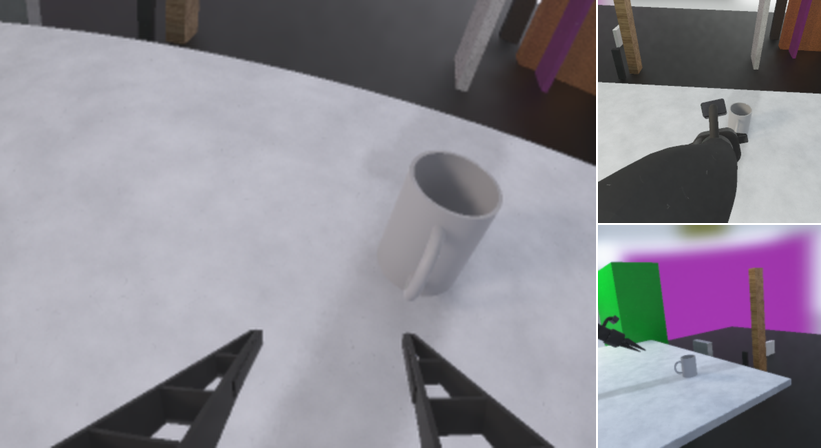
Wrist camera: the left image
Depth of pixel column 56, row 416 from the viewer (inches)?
10.3
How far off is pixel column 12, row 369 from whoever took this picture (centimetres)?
27.6
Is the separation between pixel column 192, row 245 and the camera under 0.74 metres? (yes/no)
yes
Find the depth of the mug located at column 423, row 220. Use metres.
0.314
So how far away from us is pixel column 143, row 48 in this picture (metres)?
0.571
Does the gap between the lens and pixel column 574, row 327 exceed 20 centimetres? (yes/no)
yes
